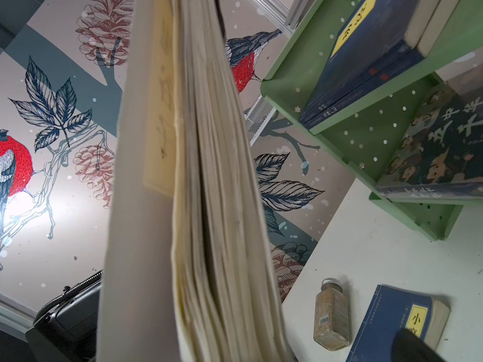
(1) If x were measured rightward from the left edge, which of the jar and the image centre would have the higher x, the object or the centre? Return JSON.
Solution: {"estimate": "the object"}
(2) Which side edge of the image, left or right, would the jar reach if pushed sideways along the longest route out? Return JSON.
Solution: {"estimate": "left"}
